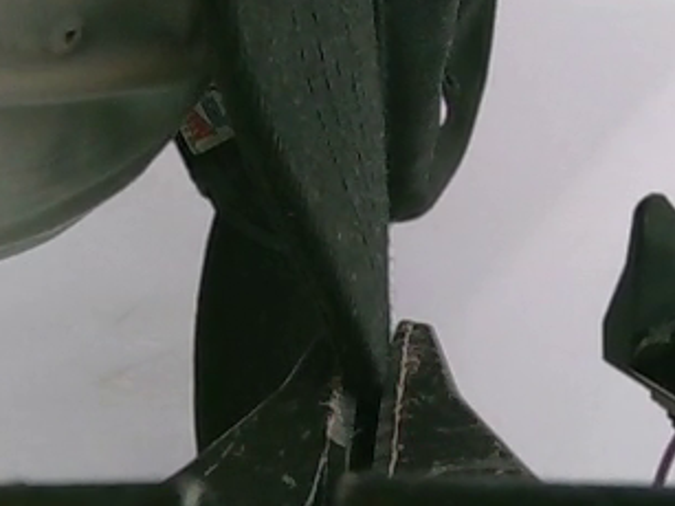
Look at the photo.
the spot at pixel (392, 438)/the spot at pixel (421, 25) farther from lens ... spot at pixel (421, 25)
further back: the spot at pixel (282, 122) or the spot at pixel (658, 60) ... spot at pixel (658, 60)
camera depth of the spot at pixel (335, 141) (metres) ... 0.120
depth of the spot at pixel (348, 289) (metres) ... 0.115
